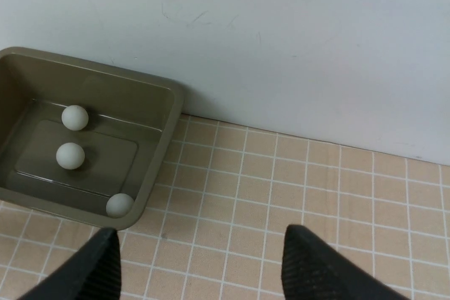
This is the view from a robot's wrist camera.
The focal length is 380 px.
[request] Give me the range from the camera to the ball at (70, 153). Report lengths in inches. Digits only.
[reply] 22.0
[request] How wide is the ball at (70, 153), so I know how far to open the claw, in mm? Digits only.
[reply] 41
